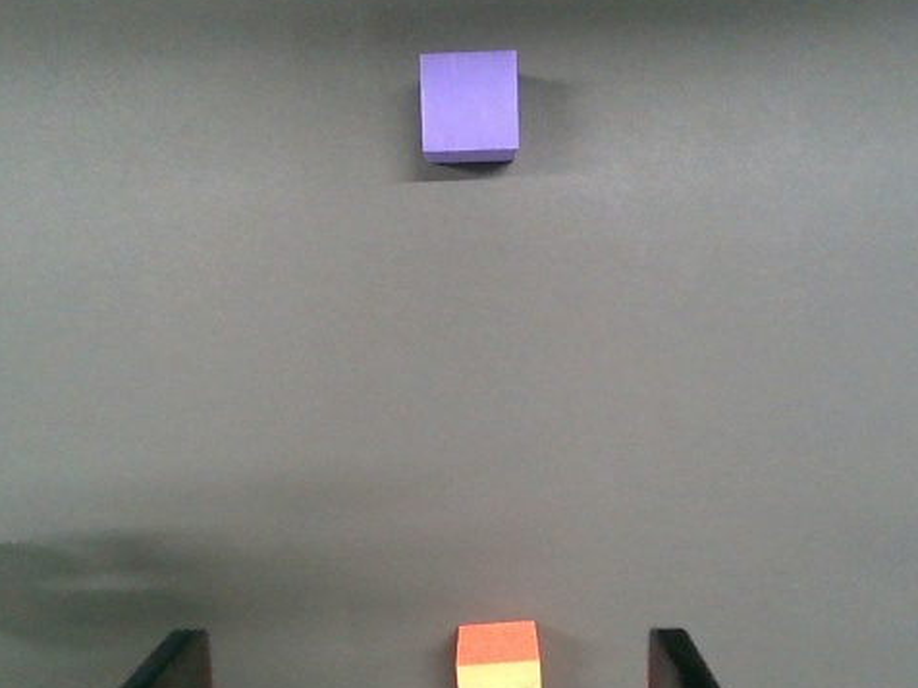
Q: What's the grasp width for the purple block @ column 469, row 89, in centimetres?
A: 6.1 cm
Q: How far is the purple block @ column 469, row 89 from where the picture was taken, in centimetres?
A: 47.1 cm
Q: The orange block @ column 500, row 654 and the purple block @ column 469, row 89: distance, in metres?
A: 0.389 m
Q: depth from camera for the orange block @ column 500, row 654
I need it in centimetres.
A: 54.1 cm
